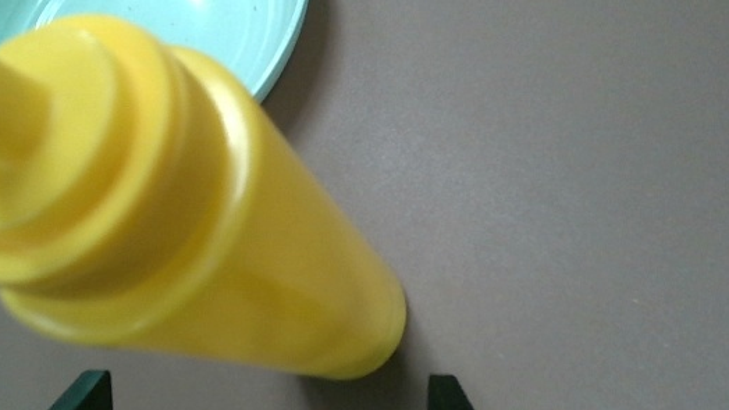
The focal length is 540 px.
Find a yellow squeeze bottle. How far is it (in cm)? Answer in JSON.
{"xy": [110, 182], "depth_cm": 6.0}
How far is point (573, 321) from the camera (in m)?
0.173
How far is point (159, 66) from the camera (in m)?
0.065
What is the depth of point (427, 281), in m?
0.193
